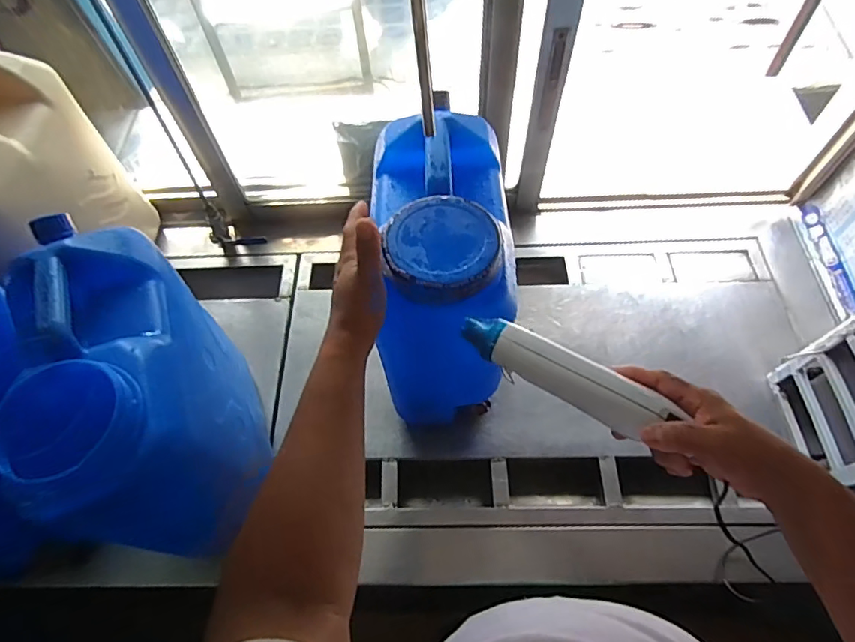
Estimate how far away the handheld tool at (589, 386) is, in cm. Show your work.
Edges: (470, 318), (657, 424)
Actual size across the view ≈ 19.3 cm
Size in pixels = √((657 − 470)² + (424 − 318)²) = 215 px
Focal length ≈ 520 px
Distance = focal length × actual size ÷ size in pixels = 520 × 19.3 ÷ 215 = 46.7 cm
